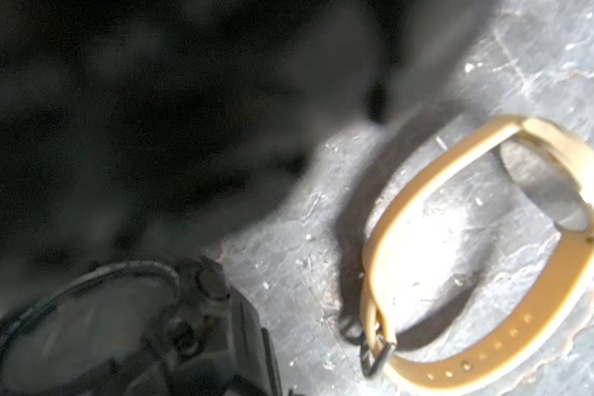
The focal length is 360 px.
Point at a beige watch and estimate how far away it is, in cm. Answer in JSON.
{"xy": [559, 171], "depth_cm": 8.6}
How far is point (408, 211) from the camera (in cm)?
9.7
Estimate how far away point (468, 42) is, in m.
0.107
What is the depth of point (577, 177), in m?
0.081
